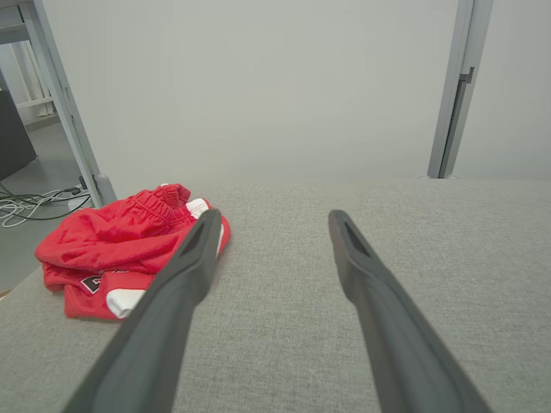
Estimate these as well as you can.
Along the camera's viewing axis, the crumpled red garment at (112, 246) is 0.271 metres out.
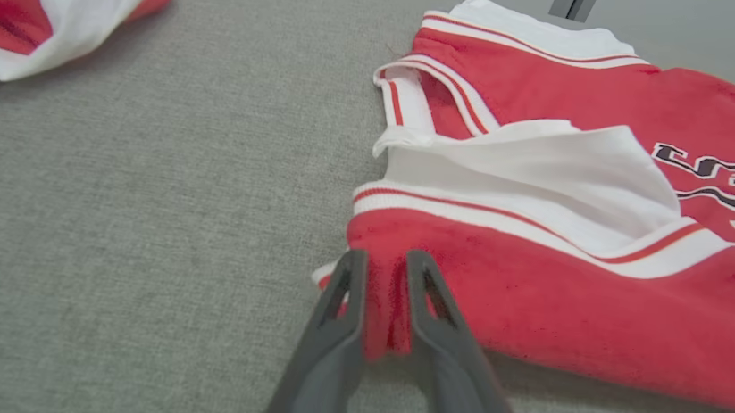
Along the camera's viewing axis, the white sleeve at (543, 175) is 0.172 metres out.
